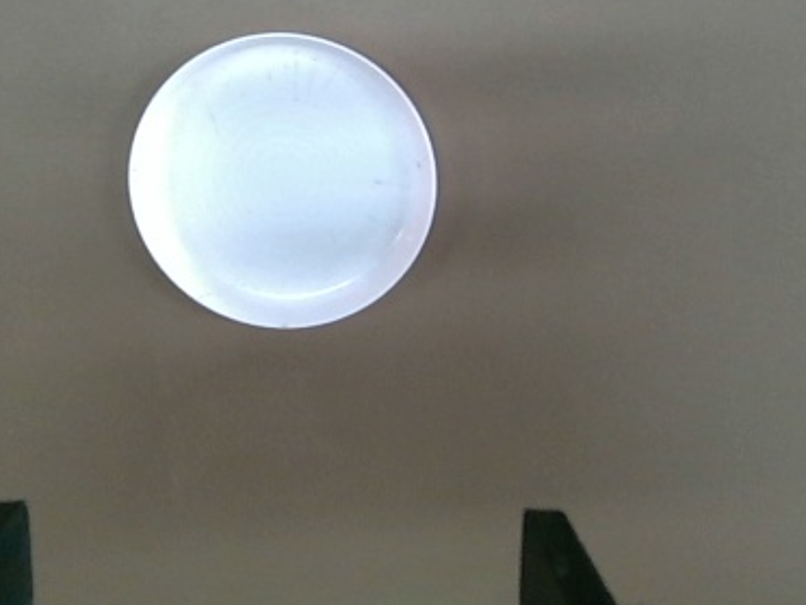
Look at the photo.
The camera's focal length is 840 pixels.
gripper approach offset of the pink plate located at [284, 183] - 14.4 in
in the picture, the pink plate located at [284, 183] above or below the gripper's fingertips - above
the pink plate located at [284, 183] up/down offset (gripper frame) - up 1.7 in
